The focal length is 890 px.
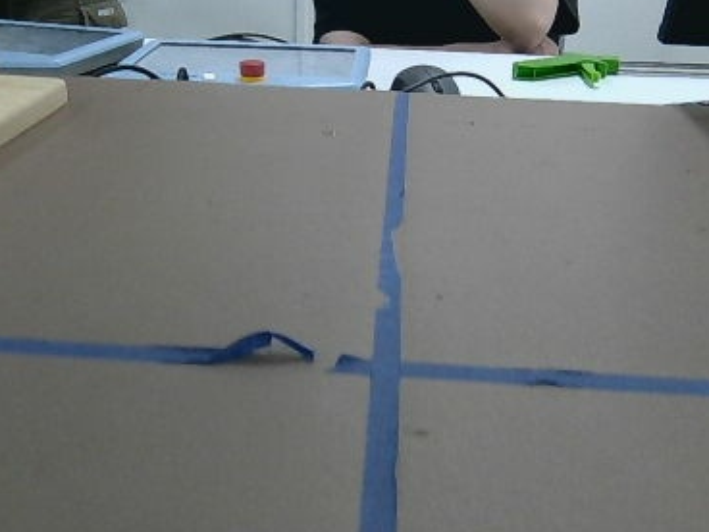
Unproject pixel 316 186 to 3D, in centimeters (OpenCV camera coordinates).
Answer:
(-2.1, -4.4, 49.0)

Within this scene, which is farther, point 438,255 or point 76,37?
point 76,37

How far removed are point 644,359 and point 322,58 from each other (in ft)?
2.764

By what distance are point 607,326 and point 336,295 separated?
0.360 feet

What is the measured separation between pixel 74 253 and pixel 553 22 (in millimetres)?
1143

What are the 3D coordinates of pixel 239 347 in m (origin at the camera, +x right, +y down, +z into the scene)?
(-0.041, 0.029, 0.323)

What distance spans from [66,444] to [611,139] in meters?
0.435

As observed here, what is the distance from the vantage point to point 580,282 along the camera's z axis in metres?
0.391

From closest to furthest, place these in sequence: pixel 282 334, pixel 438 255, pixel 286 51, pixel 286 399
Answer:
pixel 286 399 < pixel 282 334 < pixel 438 255 < pixel 286 51

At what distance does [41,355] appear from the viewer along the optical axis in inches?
12.56

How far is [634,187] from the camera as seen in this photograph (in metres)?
0.507

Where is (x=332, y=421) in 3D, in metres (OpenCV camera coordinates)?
(-0.007, 0.050, 0.290)

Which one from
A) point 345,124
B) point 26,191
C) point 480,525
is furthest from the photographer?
point 345,124

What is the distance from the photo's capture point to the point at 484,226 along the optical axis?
0.444m

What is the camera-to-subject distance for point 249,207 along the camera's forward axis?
0.456 m

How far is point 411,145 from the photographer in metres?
0.564

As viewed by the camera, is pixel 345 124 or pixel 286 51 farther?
pixel 286 51

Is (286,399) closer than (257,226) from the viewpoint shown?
Yes

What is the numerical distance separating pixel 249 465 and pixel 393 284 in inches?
5.29

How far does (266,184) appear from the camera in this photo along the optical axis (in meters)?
0.490

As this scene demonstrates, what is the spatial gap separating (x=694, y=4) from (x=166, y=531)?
2.049 ft

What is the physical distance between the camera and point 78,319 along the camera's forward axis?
34.5 centimetres

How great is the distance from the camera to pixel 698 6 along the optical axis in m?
0.700
